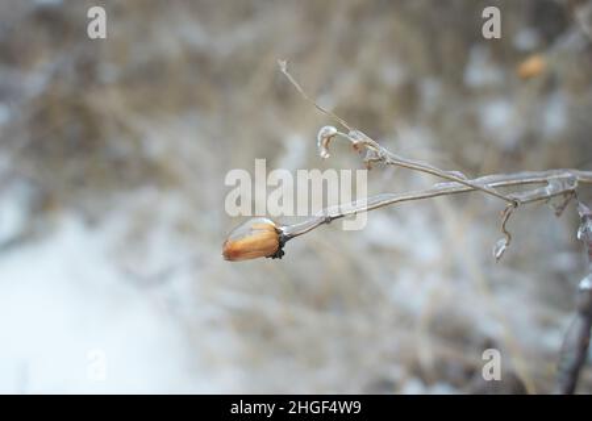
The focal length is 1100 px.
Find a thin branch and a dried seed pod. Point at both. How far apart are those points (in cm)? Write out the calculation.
Thin branch: at (383, 153), depth ≈ 30.7 cm
Dried seed pod: at (253, 241), depth ≈ 31.5 cm
Offset in the image plane ≈ 4.4 cm
Depth offset = 31.5 − 30.7 = 0.8 cm
Straight-line distance = √(offset in the image plane² + depth offset²) = √(4.4² + 0.8²) = 4.5 cm
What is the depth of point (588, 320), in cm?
35.7
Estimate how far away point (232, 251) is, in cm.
32.1
